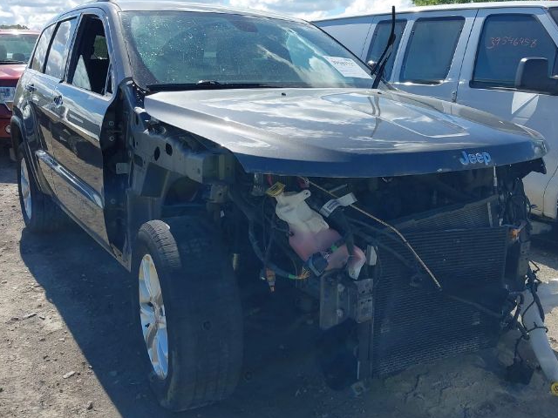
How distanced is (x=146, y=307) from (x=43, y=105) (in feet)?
7.83

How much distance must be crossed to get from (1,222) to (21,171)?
743mm

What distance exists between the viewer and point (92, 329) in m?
3.90

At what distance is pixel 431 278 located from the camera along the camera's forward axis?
8.91 ft

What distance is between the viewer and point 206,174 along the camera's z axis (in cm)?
256

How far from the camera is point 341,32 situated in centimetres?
713

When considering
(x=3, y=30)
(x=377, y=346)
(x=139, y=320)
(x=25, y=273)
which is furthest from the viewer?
(x=3, y=30)

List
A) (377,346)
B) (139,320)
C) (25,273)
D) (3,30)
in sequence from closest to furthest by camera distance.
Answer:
(377,346) < (139,320) < (25,273) < (3,30)

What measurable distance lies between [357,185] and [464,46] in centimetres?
342

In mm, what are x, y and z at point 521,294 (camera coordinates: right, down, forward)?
(1165, 412, 2969)

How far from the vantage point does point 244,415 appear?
9.77 feet

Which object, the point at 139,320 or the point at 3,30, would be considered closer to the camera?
the point at 139,320

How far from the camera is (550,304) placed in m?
3.12

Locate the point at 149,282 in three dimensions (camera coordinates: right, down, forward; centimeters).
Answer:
(-61, 35, 303)

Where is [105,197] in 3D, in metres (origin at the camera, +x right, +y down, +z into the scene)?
(-0.97, -0.07, 3.57)

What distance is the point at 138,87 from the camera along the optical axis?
3.30 meters

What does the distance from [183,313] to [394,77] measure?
426 cm

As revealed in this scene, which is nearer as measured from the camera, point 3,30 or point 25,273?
point 25,273

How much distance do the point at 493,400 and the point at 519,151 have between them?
4.08 ft

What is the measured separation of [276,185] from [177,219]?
1.87 feet

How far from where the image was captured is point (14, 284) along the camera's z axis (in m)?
4.65

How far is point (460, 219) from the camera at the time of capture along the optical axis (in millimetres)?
2849
